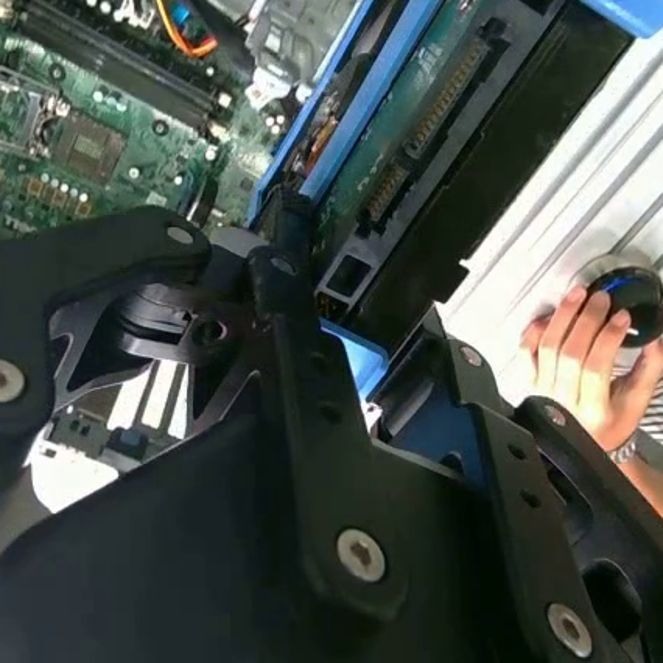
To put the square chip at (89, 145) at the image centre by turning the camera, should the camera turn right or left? Left
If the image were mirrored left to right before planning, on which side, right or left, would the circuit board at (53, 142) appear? Right
